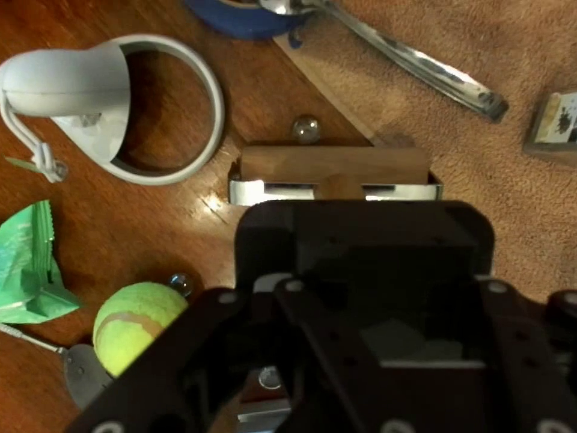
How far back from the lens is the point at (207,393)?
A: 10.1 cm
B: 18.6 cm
A

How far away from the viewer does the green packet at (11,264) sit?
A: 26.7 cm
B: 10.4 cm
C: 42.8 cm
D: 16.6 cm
A

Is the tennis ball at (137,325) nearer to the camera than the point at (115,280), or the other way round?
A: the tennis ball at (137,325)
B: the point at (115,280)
A

